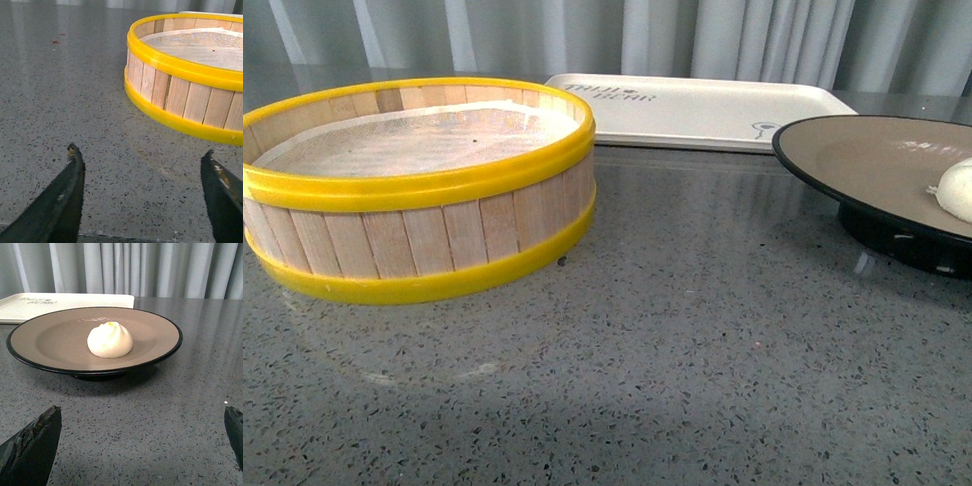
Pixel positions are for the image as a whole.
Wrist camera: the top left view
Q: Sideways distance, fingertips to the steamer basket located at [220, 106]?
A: Right: 7.6 centimeters
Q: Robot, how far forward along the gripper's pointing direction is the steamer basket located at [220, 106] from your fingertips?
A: Approx. 10.5 centimeters
